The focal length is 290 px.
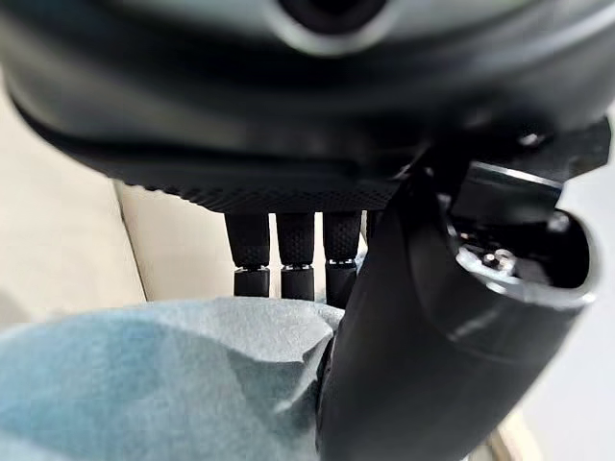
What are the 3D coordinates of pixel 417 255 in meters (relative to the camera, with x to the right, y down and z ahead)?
(0.020, 0.003, 0.060)

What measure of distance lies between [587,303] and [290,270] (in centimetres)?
11.5

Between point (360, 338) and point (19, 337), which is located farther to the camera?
point (19, 337)

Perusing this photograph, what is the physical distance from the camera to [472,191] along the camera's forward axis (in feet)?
0.186

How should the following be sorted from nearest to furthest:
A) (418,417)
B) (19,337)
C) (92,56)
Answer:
(92,56) < (418,417) < (19,337)

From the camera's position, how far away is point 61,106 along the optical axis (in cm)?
5.1

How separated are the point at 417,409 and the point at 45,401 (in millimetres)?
113

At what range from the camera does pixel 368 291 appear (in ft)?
0.235

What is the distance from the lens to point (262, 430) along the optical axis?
9.9cm

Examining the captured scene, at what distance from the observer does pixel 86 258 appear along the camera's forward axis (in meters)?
0.344

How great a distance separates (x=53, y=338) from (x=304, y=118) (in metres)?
0.114

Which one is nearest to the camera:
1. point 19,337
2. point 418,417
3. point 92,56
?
point 92,56

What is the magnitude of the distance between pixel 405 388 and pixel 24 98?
9.3 cm

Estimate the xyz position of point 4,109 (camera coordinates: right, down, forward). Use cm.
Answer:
(-33.3, -13.9, 29.8)

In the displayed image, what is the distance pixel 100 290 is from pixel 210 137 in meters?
0.389

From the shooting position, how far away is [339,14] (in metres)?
0.040

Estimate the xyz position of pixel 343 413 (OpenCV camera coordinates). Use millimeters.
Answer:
(6, 47, 80)

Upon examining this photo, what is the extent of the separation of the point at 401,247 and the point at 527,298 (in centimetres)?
2.4

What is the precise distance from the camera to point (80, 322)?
0.108 m

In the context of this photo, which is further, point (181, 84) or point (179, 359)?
point (179, 359)

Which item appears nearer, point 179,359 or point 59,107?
point 59,107

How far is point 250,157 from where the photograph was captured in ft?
0.204

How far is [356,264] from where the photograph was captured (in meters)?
0.146
